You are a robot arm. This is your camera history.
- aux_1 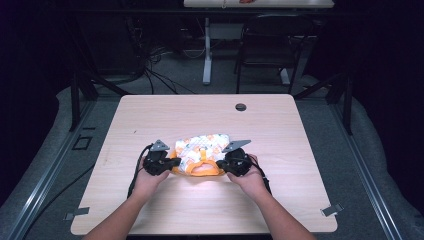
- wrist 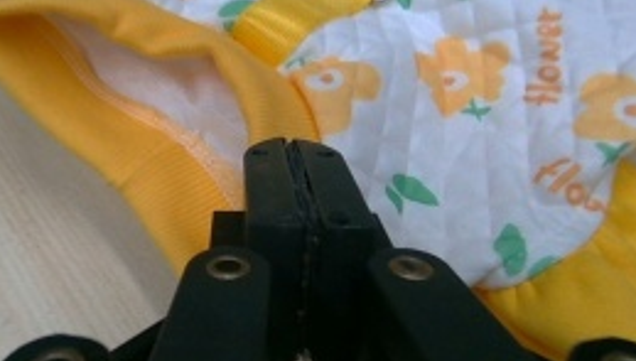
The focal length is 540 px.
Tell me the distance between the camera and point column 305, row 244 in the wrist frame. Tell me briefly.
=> About 77 millimeters from the camera.
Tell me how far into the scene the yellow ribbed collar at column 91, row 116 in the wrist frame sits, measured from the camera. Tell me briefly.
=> 141 millimeters from the camera.
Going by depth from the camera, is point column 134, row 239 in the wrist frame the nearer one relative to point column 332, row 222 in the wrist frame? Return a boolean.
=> false
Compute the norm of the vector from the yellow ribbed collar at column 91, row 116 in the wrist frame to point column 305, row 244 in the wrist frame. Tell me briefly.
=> Around 92 millimeters, point to point.
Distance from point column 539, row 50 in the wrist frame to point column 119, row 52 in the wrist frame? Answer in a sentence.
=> I'd say 117 millimeters.
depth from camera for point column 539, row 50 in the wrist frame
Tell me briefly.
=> 156 millimeters from the camera.
